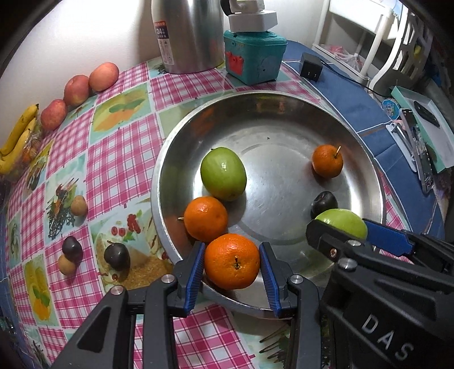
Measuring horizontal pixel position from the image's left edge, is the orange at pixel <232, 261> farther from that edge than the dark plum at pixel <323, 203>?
no

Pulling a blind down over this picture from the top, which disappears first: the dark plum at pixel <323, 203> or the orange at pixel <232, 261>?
the dark plum

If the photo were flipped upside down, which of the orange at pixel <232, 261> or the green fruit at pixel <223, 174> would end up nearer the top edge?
the orange

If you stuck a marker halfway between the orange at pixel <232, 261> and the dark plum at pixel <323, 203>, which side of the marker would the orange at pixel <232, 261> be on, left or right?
left

